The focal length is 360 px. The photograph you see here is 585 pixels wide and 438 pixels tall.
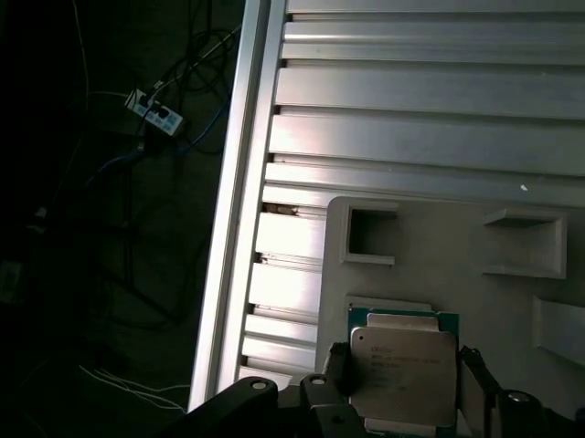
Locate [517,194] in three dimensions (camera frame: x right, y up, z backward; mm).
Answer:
(149, 20, -236)

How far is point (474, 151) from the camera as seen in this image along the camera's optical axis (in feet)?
0.802

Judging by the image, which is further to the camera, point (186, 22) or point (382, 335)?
point (186, 22)

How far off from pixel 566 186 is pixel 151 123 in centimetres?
109.8

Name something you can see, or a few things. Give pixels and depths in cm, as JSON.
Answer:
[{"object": "cpu", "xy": [402, 370], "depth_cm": 13.7}]

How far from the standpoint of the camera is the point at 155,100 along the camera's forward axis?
1117 mm

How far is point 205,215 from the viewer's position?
1.051 metres

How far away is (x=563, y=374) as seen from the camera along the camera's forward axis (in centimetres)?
21.4

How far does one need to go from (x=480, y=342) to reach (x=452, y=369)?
0.354 feet

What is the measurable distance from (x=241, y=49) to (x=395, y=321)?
0.237 meters

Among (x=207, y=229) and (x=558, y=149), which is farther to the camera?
(x=207, y=229)

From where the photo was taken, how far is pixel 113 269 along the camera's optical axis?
108.5cm

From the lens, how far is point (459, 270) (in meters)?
0.232

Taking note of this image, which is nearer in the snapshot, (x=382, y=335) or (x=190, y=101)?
(x=382, y=335)

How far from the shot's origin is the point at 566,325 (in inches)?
7.54

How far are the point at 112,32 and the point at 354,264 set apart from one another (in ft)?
4.325

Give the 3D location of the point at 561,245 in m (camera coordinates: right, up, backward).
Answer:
(0.145, -0.011, -0.193)

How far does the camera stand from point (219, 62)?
3.610 feet
